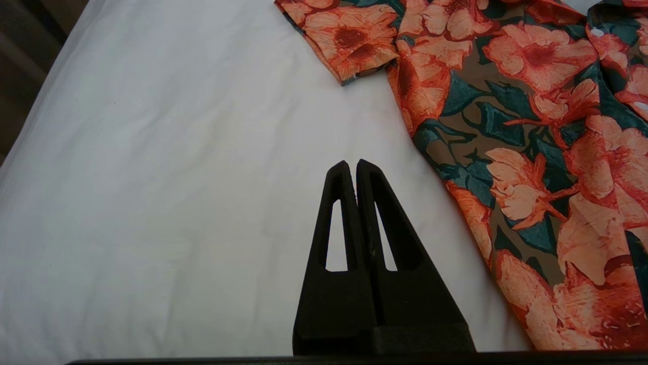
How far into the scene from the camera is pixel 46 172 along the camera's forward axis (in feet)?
1.041

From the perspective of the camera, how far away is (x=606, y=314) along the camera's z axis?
0.702ft

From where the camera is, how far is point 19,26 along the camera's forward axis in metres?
1.117

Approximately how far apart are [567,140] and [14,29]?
1.580 meters

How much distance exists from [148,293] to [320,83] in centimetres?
25.2

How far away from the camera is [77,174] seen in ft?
1.026

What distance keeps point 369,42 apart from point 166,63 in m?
0.232

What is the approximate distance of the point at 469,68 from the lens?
32.7 centimetres

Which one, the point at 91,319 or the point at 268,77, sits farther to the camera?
the point at 268,77

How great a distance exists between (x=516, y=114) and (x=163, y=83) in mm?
363

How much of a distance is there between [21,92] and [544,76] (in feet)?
5.065

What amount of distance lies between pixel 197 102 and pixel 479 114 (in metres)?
0.281

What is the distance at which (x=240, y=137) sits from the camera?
0.319m

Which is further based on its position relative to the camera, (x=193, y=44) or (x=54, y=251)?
(x=193, y=44)

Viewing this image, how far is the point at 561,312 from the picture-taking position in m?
0.214

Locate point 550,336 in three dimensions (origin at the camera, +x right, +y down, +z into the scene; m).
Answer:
(0.145, 0.096, 0.208)

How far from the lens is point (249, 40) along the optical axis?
1.264 feet

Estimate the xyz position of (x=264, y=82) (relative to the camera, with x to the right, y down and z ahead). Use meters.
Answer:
(-0.066, -0.112, 0.351)

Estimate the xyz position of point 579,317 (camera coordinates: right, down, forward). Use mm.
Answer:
(167, 85, 213)

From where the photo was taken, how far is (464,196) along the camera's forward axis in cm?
25.9
